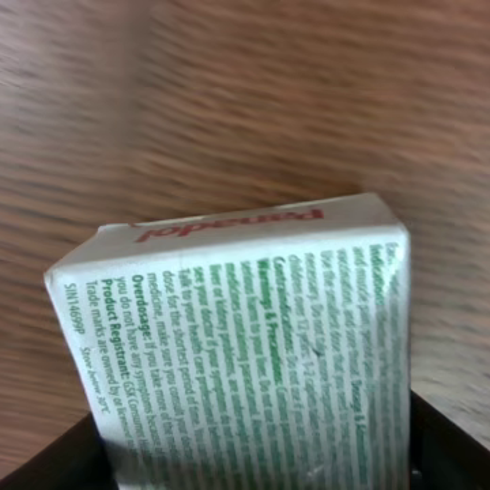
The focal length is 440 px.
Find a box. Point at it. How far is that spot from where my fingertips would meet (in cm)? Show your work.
Where the fingertips would meet: pixel (275, 405), depth ≈ 9.5 cm
Box: pixel (233, 312), depth ≈ 6.4 cm
Forward = object depth - fingertip depth = 6.4 - 9.5 = -3.1 cm
Right of the fingertips ≈ -0.6 cm
Down from the fingertips ≈ -2.5 cm
Total distance = √(forward² + right² + down²) = √((-3.1)² + (-0.6)² + (-2.5)²) = 4.0 cm
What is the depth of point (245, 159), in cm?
8.3
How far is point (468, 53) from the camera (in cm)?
7.6
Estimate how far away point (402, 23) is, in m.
0.07
